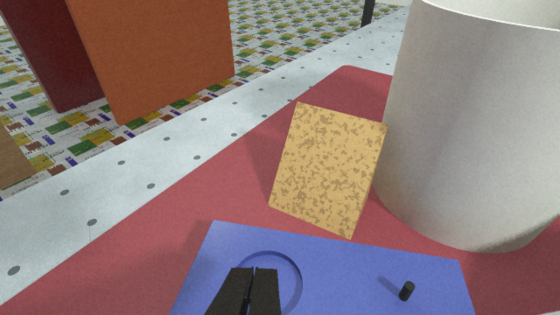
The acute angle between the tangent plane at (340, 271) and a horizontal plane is 0 deg.
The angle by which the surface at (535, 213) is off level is 88 deg.
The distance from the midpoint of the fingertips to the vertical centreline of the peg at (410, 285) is 6.6 centimeters.
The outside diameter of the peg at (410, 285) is 0.4 centimeters.
